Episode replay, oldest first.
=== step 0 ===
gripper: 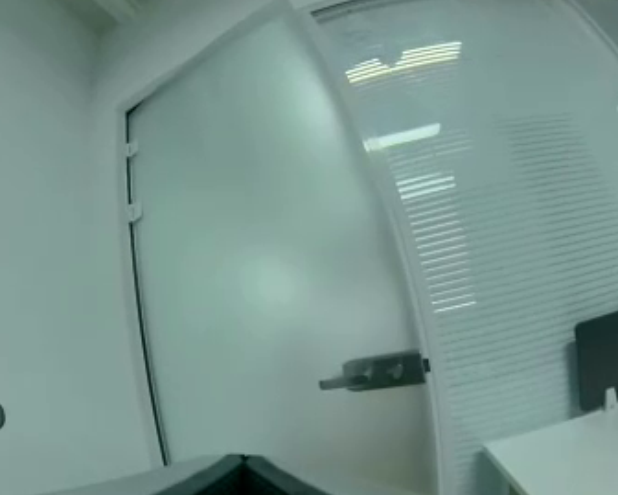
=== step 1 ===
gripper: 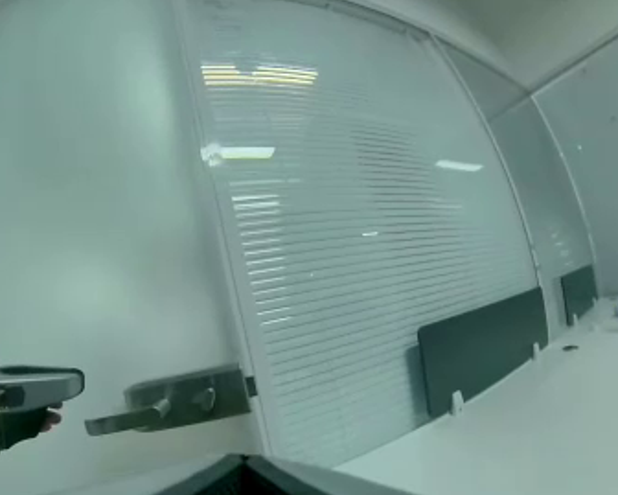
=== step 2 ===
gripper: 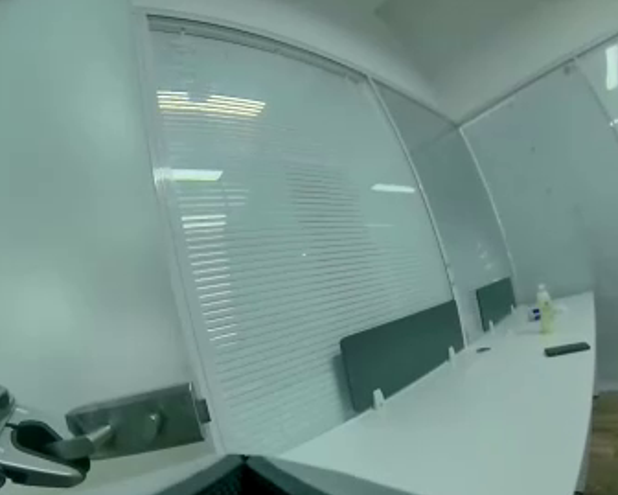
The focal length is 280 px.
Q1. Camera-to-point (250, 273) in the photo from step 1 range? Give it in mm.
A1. 542 millimetres

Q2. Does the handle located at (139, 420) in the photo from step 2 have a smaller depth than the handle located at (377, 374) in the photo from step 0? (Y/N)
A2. Y

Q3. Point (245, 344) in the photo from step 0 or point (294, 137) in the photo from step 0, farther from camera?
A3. Point (294, 137) in the photo from step 0

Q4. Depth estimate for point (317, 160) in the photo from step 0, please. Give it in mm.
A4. 864 millimetres

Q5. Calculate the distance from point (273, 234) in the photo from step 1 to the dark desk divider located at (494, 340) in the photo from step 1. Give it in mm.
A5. 707 millimetres

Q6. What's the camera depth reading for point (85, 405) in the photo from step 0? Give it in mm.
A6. 663 millimetres

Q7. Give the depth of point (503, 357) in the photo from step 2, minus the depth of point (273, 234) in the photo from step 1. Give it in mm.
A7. 328 millimetres

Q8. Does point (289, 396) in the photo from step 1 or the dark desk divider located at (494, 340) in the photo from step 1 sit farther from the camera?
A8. The dark desk divider located at (494, 340) in the photo from step 1

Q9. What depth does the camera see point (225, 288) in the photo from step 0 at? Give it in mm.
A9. 818 millimetres

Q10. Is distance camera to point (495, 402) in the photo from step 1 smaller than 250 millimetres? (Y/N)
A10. N

